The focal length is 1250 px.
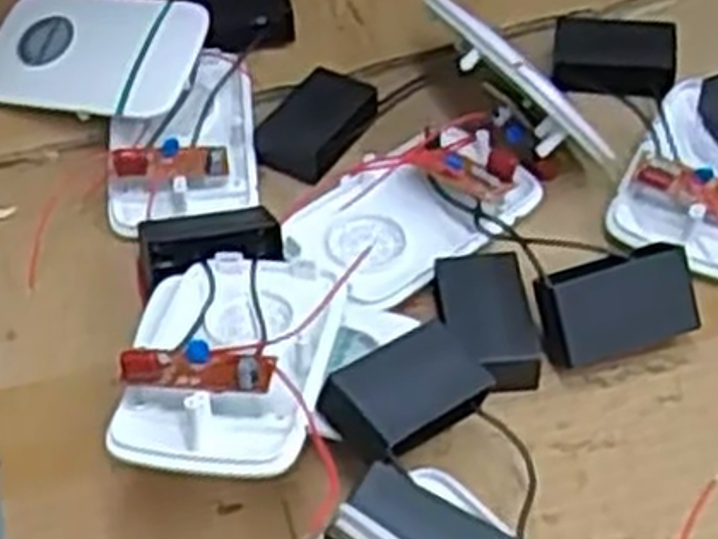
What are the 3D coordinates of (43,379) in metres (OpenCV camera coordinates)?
(-0.110, 0.038, 0.429)

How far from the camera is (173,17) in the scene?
0.501m

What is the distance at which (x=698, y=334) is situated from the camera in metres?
0.439

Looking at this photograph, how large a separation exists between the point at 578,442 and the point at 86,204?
0.205 metres

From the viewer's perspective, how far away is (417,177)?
0.476m

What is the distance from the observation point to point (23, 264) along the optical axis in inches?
18.07

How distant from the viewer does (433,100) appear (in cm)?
48.7

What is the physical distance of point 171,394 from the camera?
36.6cm

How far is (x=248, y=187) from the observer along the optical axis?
488 mm

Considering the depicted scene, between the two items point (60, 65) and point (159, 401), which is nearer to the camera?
point (159, 401)

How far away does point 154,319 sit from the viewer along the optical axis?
0.417m

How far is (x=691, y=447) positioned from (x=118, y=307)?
19.8 cm

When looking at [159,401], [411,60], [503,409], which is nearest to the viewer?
[159,401]

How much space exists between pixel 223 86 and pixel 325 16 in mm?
71

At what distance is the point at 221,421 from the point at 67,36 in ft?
0.717

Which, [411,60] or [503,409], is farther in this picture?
[411,60]

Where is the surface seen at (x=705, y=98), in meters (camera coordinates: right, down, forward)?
(0.136, -0.068, 0.509)

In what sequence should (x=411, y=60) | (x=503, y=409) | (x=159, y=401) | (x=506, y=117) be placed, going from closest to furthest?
(x=159, y=401) → (x=503, y=409) → (x=506, y=117) → (x=411, y=60)

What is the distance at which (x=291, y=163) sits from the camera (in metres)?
0.494

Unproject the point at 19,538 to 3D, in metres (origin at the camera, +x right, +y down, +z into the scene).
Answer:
(-0.106, 0.084, 0.385)

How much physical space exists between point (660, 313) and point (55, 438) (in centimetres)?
20.3

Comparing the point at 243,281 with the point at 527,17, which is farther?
the point at 527,17

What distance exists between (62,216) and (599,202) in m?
0.204
